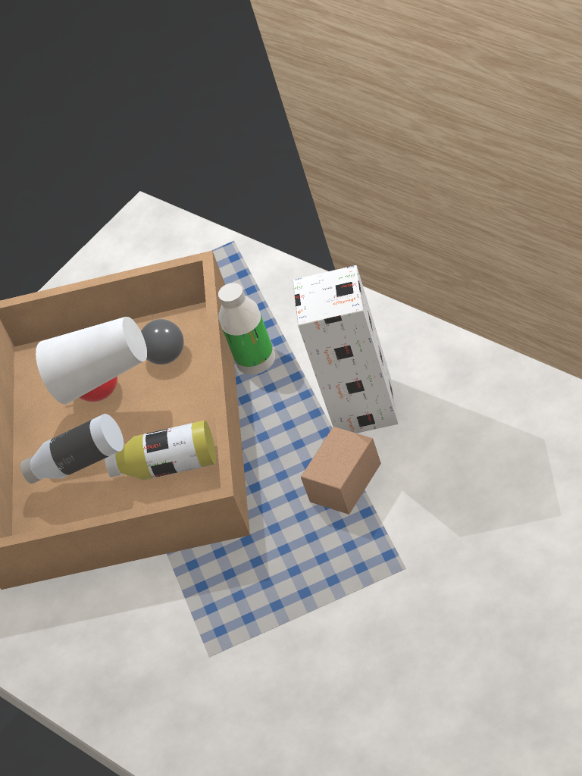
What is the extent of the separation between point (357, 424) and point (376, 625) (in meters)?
0.275

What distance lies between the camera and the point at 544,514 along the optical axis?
218.3 cm

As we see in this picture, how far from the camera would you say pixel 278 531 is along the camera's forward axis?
7.398 ft

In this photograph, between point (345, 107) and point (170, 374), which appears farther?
point (345, 107)

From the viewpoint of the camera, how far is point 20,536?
2.242m

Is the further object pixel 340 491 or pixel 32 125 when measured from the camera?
pixel 32 125

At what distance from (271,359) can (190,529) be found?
281mm

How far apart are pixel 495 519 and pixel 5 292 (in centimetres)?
190.1

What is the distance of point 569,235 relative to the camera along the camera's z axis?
2.650 metres

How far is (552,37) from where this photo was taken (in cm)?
237.5

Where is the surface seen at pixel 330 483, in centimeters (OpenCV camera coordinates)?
(4.4, 10.8, 221.9)

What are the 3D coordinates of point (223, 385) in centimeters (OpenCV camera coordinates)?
(-7.9, -0.3, 232.0)

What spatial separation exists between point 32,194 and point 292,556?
78.93 inches

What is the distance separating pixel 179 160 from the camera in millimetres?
4027

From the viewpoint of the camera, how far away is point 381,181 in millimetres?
2865

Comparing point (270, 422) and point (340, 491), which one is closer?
point (340, 491)

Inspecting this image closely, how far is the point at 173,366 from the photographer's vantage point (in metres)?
2.462
